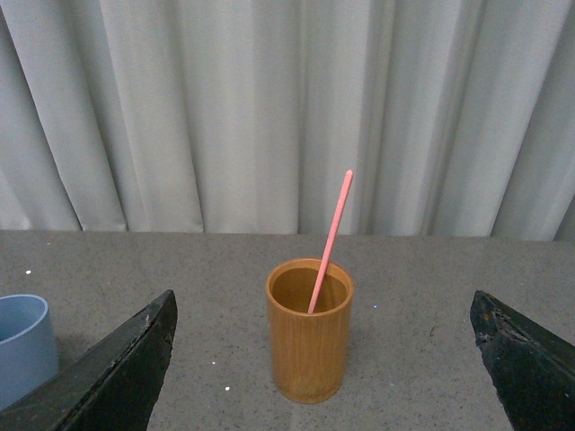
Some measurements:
Input: how far is the cup at [308, 343] in front of gripper along the direction its pointing
No need to be exact.
Output: 6 inches
